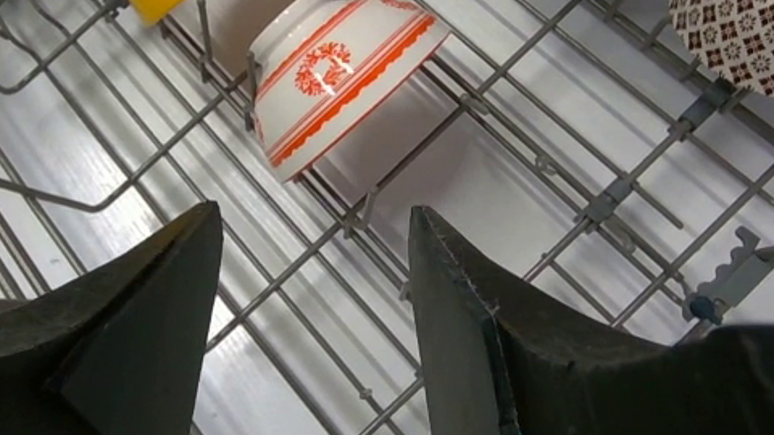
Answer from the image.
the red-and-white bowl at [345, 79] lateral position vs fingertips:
0.4 inches right
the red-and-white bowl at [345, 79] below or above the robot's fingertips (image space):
above
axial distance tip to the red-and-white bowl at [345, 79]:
4.3 inches
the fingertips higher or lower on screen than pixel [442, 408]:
higher
